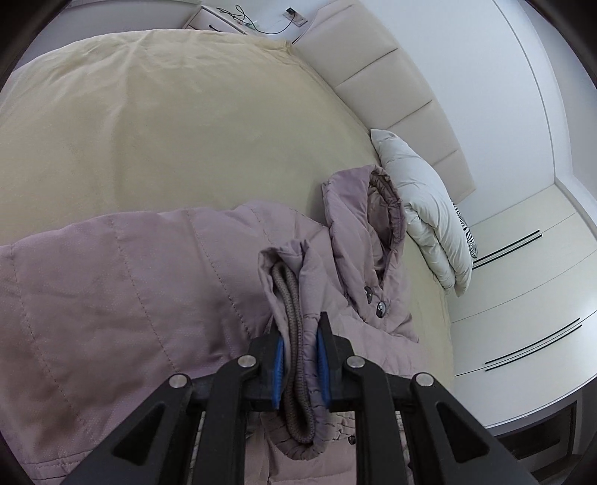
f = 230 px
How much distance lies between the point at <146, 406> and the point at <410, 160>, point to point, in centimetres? 116.1 cm
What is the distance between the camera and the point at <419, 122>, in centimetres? 117.5 cm
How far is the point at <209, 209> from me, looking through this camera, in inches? 6.9 in
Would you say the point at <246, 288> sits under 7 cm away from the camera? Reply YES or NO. NO
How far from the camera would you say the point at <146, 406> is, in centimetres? 4.8 cm
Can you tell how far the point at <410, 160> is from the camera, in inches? 36.4 in
